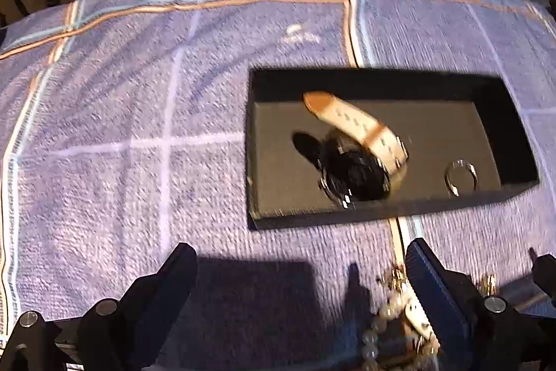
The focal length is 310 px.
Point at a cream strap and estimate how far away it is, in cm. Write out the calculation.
Location: (335, 112)
Opposite edges: (315, 91), (403, 164)
Size in the image = sqrt((403 - 315)^2 + (164 - 91)^2) = 114 px
Actual size: about 6.5 cm
Distance = focal length * actual size / size in the image = 310 * 6.5 / 114 = 17.7 cm
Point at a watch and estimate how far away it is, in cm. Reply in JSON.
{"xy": [354, 166], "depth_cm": 20.4}
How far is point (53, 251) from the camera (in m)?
0.160
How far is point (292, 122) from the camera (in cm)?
22.2
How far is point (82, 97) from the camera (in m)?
0.213
